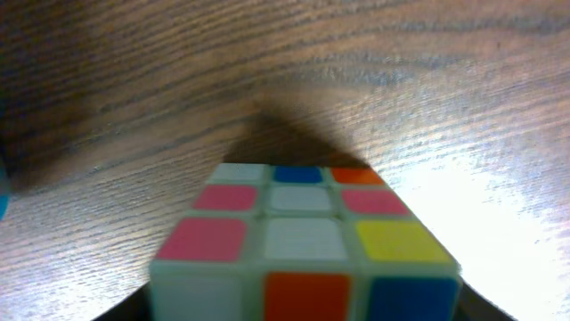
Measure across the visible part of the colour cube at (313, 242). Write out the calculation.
True size ≈ 5.7 cm
Endpoints: (165, 242), (437, 242)
Size in the image = 437 - 165 = 272 px
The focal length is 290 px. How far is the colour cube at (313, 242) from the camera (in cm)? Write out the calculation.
Depth = focal length · true size / size in the image = 290 · 5.7 / 272 = 6.1 cm
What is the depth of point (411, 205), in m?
0.108
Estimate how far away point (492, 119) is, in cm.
9.8
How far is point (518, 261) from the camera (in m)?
0.114
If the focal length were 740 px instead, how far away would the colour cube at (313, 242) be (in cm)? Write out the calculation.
Depth = focal length · true size / size in the image = 740 · 5.7 / 272 = 15.5 cm
